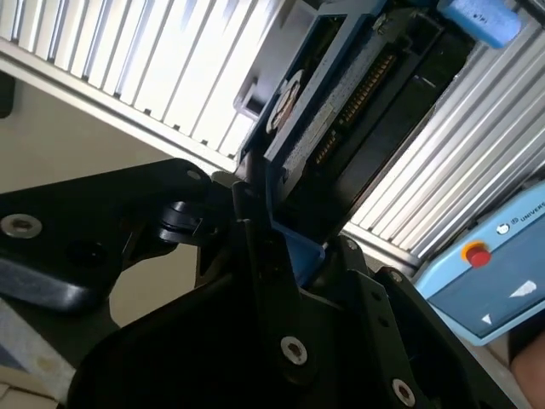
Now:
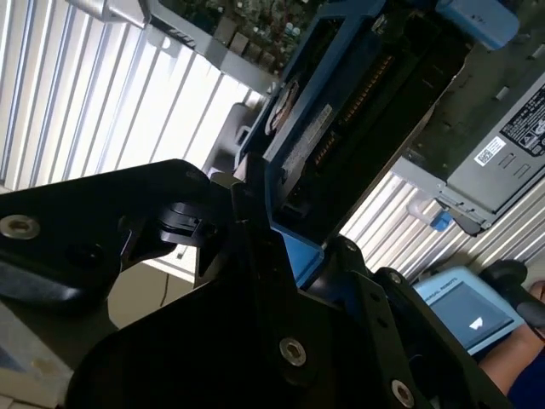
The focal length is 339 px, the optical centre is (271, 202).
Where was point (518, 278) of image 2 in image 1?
out of view
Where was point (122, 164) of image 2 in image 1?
[170, 14]
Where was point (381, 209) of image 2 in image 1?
[490, 86]
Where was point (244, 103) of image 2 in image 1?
out of view
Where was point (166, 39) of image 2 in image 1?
out of view
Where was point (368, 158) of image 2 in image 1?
moved
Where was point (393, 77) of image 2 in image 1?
moved
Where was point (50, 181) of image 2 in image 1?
[75, 42]
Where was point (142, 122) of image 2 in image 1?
out of view
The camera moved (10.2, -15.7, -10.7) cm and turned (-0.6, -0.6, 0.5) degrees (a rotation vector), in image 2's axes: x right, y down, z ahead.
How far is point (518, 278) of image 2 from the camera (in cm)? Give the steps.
Match in image 1: out of view, so can't triangulate
Depth by eye ≈ 57.2 cm
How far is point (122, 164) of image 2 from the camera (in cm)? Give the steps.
Match in image 1: (170, 14)
Lens distortion: small
With the camera's turn undone = (170, 14) rotated by (0.6, 0.6, -0.5) degrees = (172, 11)
Parallax in y = 11 - 164 = -153 px
Pixels from centre = 11 - 202 = -191 px
Depth = (focal length * move down - pixels from centre * move ahead) / parallax = (339 * (-15.7) - (-191) * (-10.7)) / (-153) = (-5322.3 - 2043.7) / (-153) = -7366 / (-153) = 48.1 cm
